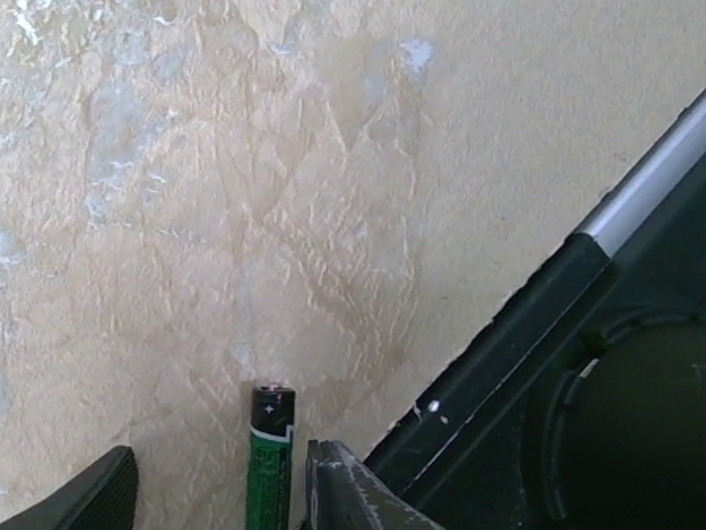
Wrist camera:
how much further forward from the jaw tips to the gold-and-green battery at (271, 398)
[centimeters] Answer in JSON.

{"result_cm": 1.0}

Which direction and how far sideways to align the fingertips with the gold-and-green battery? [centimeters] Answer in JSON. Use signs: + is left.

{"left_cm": -0.9}

